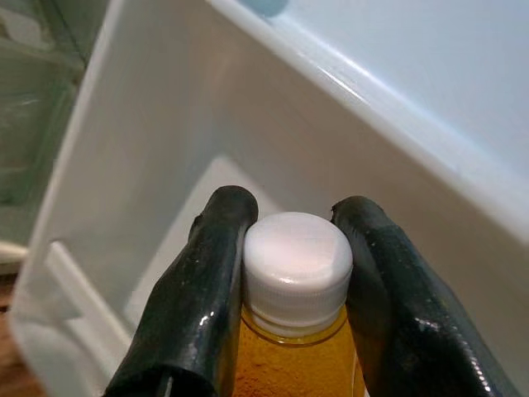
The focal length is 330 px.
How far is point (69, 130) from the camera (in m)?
0.19
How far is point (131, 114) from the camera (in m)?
0.20
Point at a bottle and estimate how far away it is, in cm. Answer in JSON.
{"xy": [296, 346], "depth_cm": 7.7}
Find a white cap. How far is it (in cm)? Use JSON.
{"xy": [298, 255], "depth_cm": 7.4}
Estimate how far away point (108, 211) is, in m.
0.24
